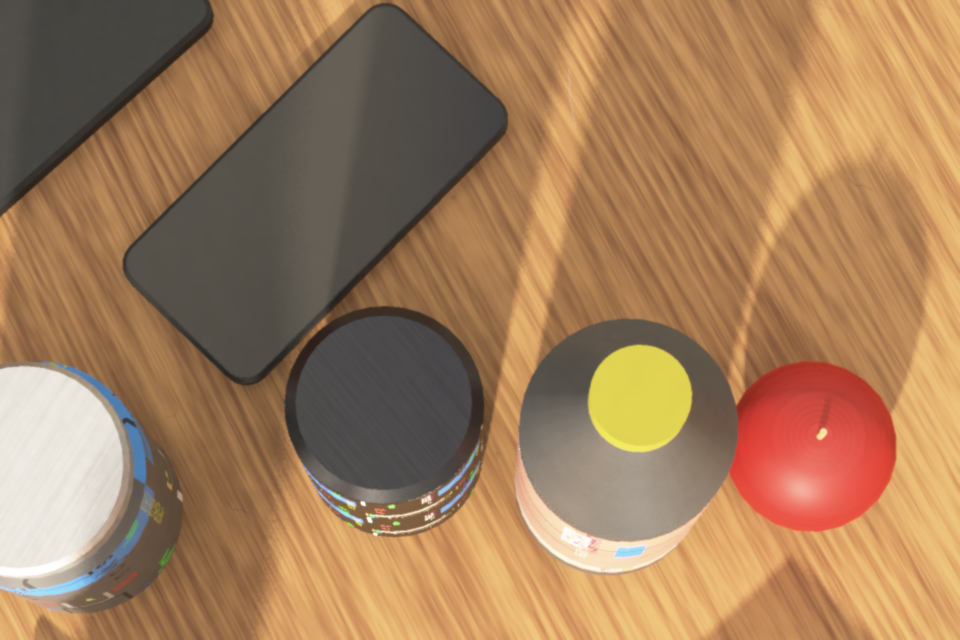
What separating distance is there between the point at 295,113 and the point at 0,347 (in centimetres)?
14.1

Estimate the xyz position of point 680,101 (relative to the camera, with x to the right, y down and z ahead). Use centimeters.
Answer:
(7.6, -8.3, 105.2)

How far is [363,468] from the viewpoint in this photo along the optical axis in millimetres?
905

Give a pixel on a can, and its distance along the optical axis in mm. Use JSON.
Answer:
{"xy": [387, 420], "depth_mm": 908}

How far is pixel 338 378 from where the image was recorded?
0.910m

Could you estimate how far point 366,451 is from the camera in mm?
906

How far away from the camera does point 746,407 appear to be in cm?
98.9

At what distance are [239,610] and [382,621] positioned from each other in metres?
0.053

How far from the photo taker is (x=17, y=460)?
2.913 feet

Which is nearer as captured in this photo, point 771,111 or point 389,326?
point 389,326

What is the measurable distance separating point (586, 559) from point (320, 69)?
21.8cm

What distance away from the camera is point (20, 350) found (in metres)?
1.036

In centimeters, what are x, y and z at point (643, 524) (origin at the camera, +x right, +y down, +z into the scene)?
(5.1, 6.4, 86.6)

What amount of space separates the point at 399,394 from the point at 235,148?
0.563 feet

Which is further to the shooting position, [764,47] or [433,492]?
[764,47]

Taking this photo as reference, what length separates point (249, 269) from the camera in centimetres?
103.2

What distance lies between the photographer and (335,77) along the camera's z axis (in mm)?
1045

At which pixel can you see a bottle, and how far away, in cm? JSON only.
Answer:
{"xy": [622, 445], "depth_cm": 81.4}

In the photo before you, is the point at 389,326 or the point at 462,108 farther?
the point at 462,108
